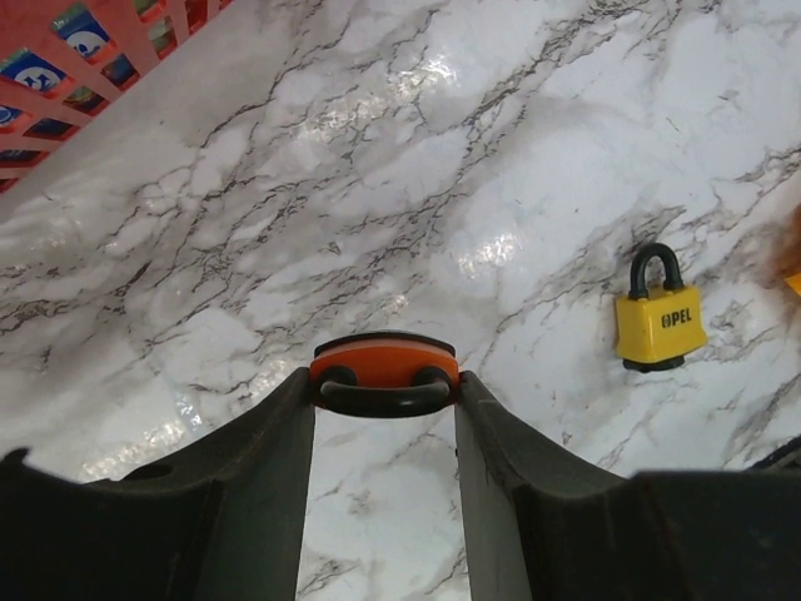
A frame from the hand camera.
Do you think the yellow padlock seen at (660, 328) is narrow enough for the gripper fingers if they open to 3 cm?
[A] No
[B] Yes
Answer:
A
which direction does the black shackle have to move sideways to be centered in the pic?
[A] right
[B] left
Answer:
B
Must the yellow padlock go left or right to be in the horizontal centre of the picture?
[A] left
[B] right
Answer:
A
